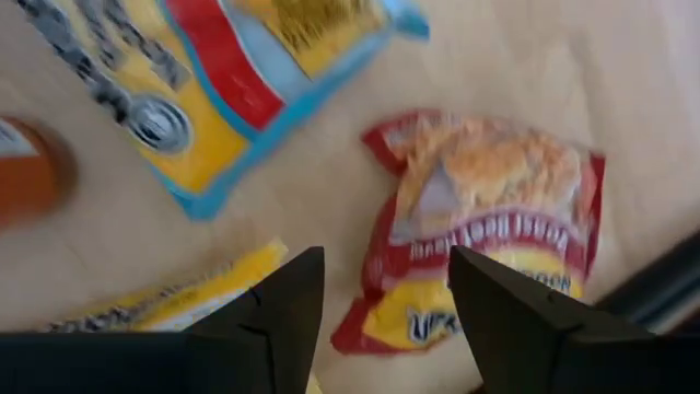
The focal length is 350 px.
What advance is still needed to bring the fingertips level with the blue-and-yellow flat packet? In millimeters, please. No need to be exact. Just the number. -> 32
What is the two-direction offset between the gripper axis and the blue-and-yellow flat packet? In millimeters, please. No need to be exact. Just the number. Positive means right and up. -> [-61, 45]
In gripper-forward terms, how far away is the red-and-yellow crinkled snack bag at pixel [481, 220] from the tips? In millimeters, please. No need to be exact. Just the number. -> 41
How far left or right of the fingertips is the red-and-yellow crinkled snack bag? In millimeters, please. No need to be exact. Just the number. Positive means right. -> 44
